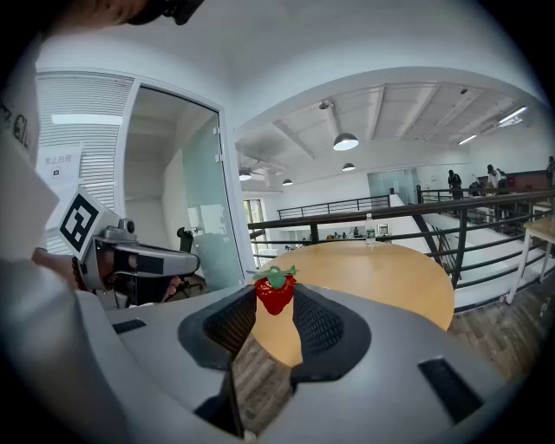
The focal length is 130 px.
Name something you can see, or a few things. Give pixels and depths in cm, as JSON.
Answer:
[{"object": "red strawberry", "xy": [275, 292], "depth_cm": 10.1}]

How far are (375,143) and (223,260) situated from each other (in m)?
7.136

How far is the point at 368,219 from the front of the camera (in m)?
0.792

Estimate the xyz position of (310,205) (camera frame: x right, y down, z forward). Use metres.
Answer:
(1.765, -0.754, 6.848)

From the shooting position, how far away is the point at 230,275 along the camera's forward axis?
58.34 inches

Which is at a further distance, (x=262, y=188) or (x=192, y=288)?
(x=262, y=188)

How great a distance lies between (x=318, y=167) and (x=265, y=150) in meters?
2.910

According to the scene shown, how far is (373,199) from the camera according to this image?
5.237 m

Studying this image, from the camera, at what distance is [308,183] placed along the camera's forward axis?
21.876ft

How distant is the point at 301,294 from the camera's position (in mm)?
88

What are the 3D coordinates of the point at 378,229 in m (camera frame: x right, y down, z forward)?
(4.133, 0.415, 4.550)

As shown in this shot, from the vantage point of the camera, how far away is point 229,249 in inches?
55.26

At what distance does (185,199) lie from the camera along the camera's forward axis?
1.840 m

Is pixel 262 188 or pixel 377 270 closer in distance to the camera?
pixel 377 270

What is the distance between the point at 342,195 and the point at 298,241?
18.661 ft

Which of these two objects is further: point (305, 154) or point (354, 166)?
point (305, 154)

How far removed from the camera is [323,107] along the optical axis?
6.570 ft

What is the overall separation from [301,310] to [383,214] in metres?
1.093
